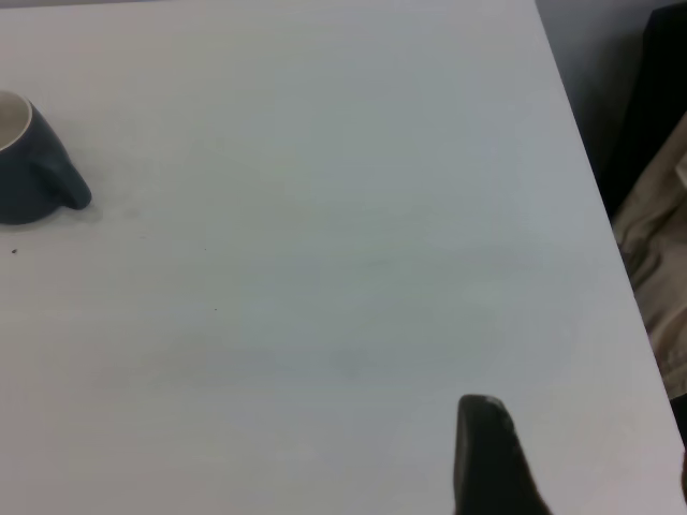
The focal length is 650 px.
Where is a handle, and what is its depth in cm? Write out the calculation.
Location: (62, 176)
Edges: (53, 186), (75, 170)
Apparent size = √((75 − 53)² + (186 − 170)²) = 27 px
Physical size ≈ 2.3 cm
Depth = focal length × physical size ÷ apparent size = 650 × 2.3 ÷ 27 = 55.4 cm
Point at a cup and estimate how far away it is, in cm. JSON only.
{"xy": [41, 181], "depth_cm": 54.2}
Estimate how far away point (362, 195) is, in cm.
60.1
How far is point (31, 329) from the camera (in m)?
0.532
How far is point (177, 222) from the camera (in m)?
0.587
